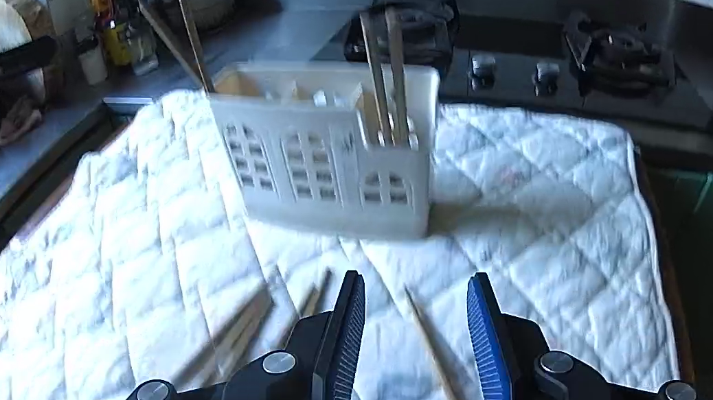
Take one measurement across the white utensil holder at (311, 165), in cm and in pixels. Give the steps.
Real size ~ 15.4 cm
Opposite edges: (315, 231), (325, 62)
Size in pixels = sqrt((325 - 315)**2 + (231 - 62)**2) = 169 px
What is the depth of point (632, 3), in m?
0.867
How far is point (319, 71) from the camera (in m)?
0.354
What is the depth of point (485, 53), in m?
0.776
